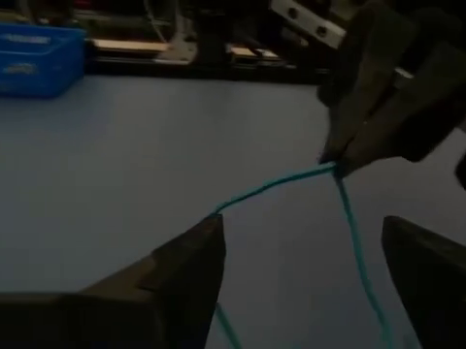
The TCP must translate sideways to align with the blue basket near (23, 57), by 29.1 cm left.
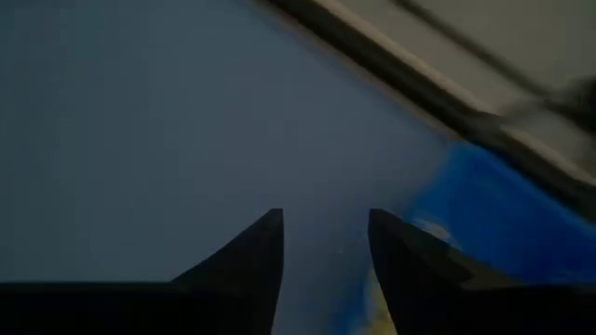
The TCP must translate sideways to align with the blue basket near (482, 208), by 12.0 cm right.
